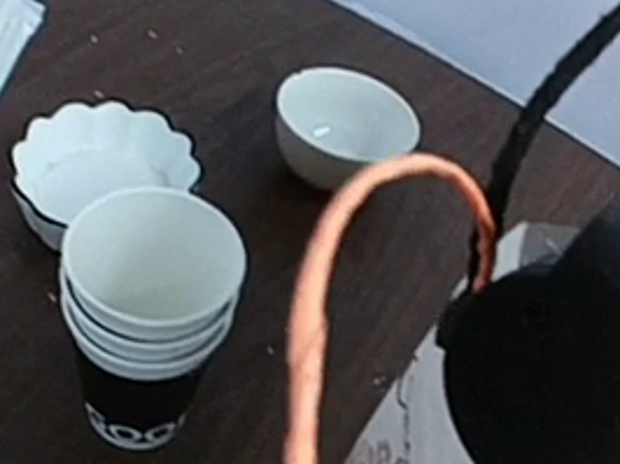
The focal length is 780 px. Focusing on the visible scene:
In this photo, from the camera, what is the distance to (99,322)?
0.355m

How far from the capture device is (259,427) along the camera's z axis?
48.0 cm

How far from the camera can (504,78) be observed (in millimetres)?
889

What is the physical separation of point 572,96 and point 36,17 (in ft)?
2.156

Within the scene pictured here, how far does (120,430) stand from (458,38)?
64.0 centimetres

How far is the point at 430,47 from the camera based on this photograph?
2.995ft

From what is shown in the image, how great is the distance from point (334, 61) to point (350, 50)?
0.039 meters

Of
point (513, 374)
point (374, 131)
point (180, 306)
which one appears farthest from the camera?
point (374, 131)

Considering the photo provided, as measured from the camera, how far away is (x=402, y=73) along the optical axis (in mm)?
809

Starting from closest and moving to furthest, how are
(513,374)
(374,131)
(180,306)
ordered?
1. (513,374)
2. (180,306)
3. (374,131)

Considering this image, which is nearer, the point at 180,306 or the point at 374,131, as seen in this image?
the point at 180,306

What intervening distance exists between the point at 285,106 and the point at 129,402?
29.8 centimetres

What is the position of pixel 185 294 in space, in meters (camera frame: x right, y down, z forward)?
(-0.068, 0.033, 0.423)

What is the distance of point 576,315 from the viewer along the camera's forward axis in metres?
0.138

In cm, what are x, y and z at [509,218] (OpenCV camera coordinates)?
(17.7, -1.4, 68.4)

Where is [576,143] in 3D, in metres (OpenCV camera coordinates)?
(0.283, -0.099, 0.805)

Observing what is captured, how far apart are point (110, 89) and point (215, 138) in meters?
0.108

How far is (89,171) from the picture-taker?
586mm

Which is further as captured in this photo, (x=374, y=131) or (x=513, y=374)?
(x=374, y=131)

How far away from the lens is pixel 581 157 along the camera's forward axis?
0.790 meters

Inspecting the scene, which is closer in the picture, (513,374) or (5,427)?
(513,374)

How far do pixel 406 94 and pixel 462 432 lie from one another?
25.23 inches

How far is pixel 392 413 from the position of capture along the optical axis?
312 millimetres
